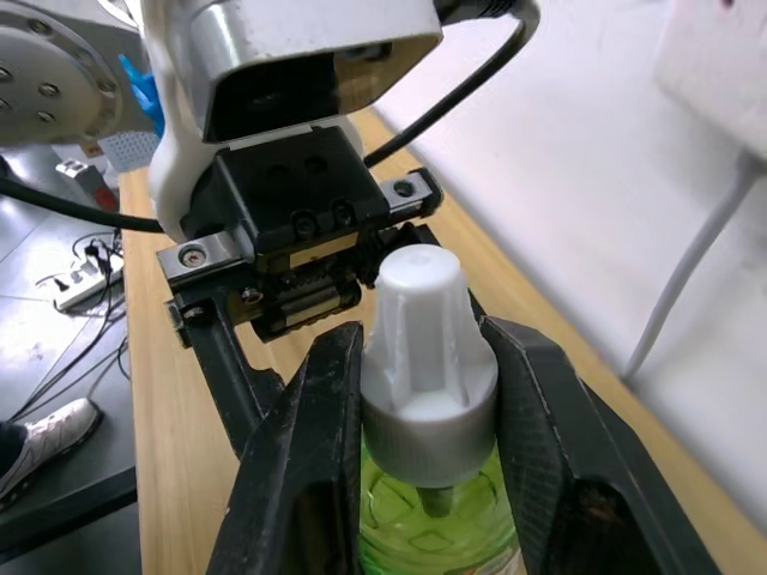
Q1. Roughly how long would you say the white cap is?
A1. 4.3 centimetres

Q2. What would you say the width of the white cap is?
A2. 2.4 centimetres

